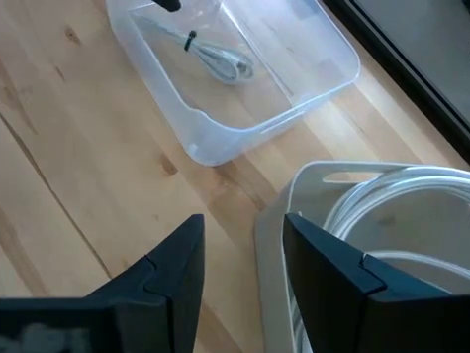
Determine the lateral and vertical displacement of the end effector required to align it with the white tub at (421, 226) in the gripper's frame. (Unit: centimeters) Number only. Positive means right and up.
[14.3, -6.7]

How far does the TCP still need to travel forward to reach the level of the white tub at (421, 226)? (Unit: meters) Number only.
0.121

